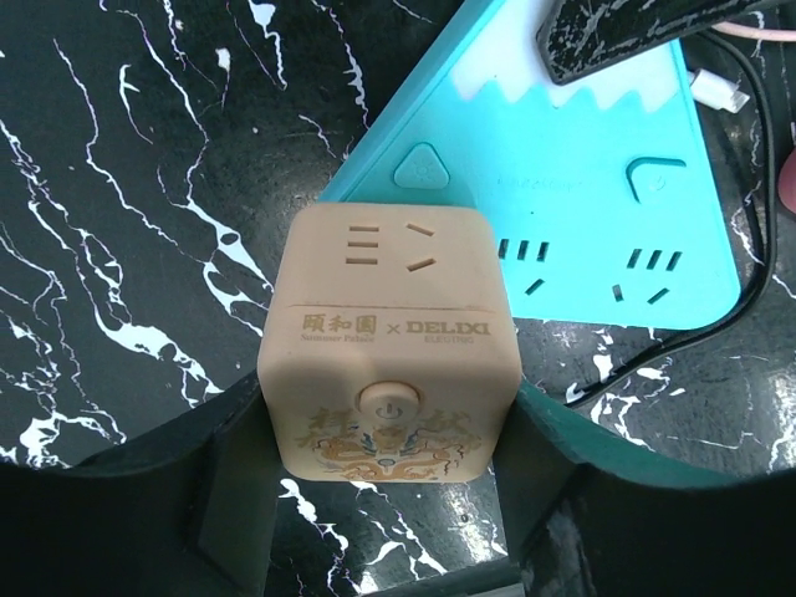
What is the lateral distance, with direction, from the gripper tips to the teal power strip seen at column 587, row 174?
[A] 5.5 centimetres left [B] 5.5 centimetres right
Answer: B
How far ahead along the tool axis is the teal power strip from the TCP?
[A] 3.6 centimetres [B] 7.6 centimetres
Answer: A
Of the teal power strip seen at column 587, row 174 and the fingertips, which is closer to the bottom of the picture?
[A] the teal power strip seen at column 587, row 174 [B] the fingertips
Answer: B
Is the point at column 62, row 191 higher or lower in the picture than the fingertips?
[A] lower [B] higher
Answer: B
